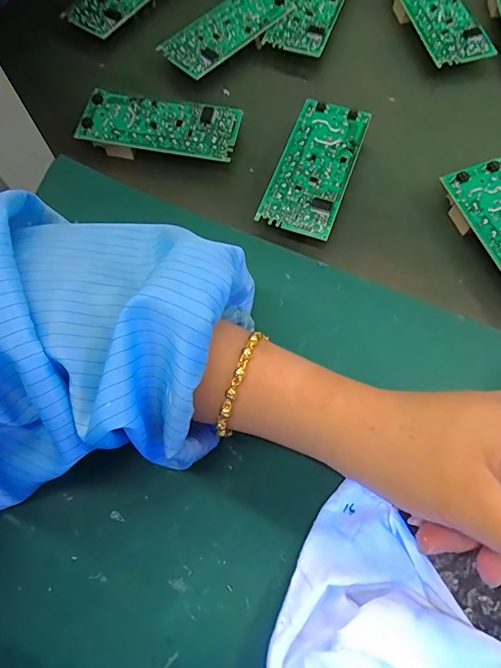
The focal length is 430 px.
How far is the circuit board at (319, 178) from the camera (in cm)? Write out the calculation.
Edge pixels: (335, 104), (288, 231)
True size ≈ 9.2 cm
Apparent size = sqrt((335 - 288)^2 + (231 - 104)^2) = 135 px
Depth = focal length * true size / apparent size = 430 * 9.2 / 135 = 29.3 cm
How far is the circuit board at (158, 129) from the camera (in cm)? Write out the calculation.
Edge pixels: (81, 116), (237, 138)
True size ≈ 11.2 cm
Apparent size = sqrt((237 - 81)^2 + (138 - 116)^2) = 158 px
Depth = focal length * true size / apparent size = 430 * 11.2 / 158 = 30.5 cm
